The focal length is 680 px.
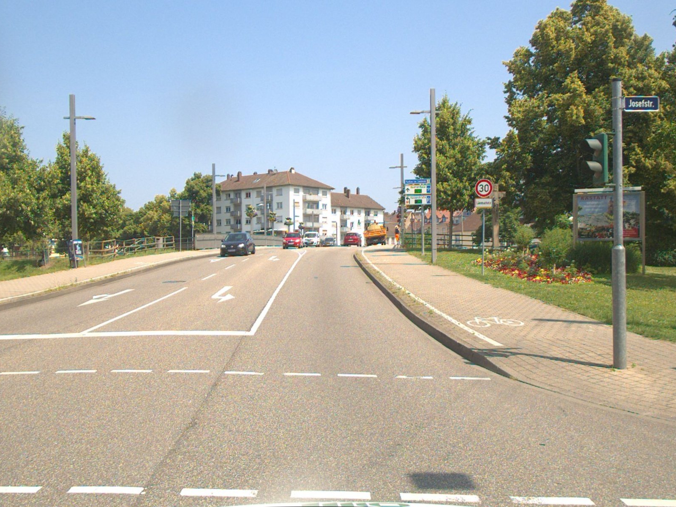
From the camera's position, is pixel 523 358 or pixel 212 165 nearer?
pixel 523 358

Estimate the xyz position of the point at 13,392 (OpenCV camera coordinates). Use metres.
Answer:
(-3.62, 1.47, 7.52)

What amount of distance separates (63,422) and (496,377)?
509 centimetres

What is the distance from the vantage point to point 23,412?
6583 millimetres

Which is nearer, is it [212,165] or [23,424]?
[23,424]

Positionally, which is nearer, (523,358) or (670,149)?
(523,358)

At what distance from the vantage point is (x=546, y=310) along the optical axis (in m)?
14.2

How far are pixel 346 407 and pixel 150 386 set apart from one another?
2.36 m

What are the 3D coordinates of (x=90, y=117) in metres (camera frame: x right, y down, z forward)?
(-11.28, -5.91, 30.74)

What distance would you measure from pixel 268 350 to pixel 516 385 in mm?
3805

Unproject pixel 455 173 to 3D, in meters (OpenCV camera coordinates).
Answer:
(7.29, -4.76, 42.70)

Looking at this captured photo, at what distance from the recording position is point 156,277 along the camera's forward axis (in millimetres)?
27342

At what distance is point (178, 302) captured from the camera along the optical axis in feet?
57.5

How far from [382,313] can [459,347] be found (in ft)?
16.3

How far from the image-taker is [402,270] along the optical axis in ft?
90.4

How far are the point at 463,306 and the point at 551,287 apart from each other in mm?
5527

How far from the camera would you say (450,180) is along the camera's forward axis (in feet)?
137

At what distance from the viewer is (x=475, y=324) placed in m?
12.6

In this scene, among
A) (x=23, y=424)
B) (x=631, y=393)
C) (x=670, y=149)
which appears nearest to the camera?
(x=23, y=424)

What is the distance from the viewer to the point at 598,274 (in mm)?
25286

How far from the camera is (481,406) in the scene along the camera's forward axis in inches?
272

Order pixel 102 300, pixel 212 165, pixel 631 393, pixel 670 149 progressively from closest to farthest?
pixel 631 393
pixel 102 300
pixel 670 149
pixel 212 165

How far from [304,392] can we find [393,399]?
0.99 metres
